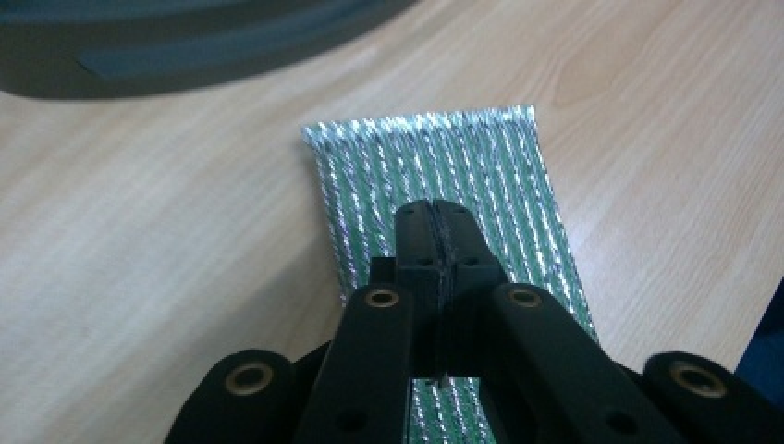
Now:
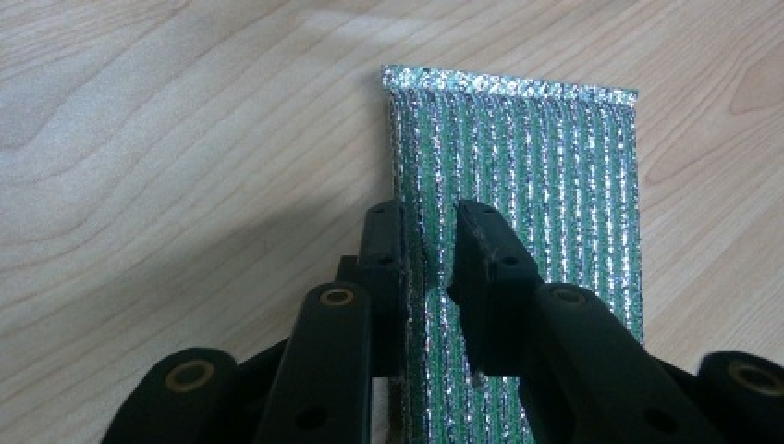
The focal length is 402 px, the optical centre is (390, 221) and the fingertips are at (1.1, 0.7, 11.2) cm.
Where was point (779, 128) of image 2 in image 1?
[615, 109]
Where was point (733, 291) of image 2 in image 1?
[614, 273]
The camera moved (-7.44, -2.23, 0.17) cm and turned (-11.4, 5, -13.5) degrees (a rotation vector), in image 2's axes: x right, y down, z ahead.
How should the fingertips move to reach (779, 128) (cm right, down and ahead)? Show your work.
Same point in image 1: (615, 109)
Lens distortion: small
Corrected for the turn = (615, 109) rotated by (11.4, -5, 13.5) degrees = (613, 80)
Shift in x = 613 - 779 = -166 px
Pixels from centre = 613 - 390 = 223 px
Depth = (focal length * move right - pixels from centre * move ahead) / shift = (402 * (-7.44) - 223 * 0.17) / (-166) = (-2990.88 - 37.91) / (-166) = -3028.79 / (-166) = 18.2 cm
Right of the camera ≈ 17.8 cm
Down from the camera ≈ -4.3 cm
Offset = (right, down, depth) - fingertips = (17.8, -4.3, 18.2) - (1.1, 0.7, 11.2) = (16.7, -5.0, 7.0) cm
If I closed now, would that point be between the fingertips? no
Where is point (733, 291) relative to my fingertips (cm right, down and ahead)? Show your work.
Same point in image 1: (614, 273)
Lens distortion: small
Corrected for the turn = (614, 273) rotated by (11.4, -5, 13.5) degrees = (559, 237)
Shift in x = 559 - 733 = -174 px
Pixels from centre = 559 - 390 = 169 px
Depth = (focal length * move right - pixels from centre * move ahead) / shift = (402 * (-7.44) - 169 * 0.17) / (-174) = (-2990.88 - 28.73) / (-174) = -3019.61 / (-174) = 17.4 cm
Right of the camera ≈ 15.0 cm
Down from the camera ≈ 3.1 cm
Offset = (right, down, depth) - fingertips = (15.0, 3.1, 17.4) - (1.1, 0.7, 11.2) = (13.9, 2.4, 6.2) cm
If I closed now, would that point be between the fingertips? no
